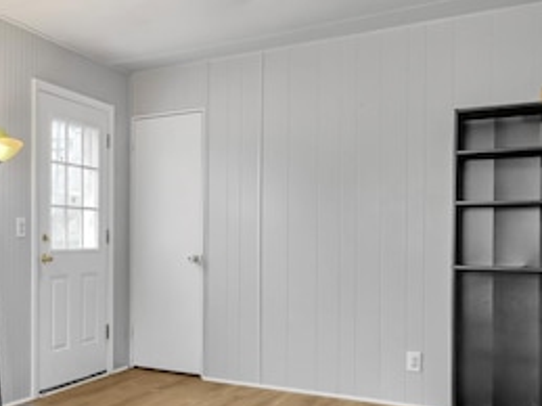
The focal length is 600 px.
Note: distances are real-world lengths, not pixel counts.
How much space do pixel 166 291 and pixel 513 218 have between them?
253 centimetres

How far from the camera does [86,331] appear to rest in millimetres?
4488

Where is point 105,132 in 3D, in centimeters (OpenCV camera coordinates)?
(-139, -59, 486)

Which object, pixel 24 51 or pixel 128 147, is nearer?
pixel 24 51

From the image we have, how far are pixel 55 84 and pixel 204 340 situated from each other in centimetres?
232

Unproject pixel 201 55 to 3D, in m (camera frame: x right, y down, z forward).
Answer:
(-0.59, -1.17, 4.87)

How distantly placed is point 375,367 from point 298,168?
1.52 meters

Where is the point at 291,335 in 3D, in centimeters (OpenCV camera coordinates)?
(12, 100, 458)

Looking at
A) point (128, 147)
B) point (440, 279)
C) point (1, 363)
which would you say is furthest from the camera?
point (128, 147)

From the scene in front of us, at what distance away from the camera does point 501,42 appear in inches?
171

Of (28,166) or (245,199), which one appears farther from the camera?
(245,199)

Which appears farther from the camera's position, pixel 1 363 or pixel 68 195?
pixel 68 195

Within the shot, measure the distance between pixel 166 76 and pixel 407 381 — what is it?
9.91 feet

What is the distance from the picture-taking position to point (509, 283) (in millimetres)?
4213

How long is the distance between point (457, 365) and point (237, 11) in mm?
2595

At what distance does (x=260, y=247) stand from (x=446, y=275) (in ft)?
4.20

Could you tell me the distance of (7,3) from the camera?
3.58 metres

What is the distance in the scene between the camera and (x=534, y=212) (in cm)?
422

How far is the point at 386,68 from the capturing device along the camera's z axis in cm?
452

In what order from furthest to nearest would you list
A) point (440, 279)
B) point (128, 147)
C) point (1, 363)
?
point (128, 147)
point (440, 279)
point (1, 363)

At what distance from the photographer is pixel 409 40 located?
14.7ft

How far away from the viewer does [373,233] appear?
445 centimetres

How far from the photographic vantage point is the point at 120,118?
16.7ft
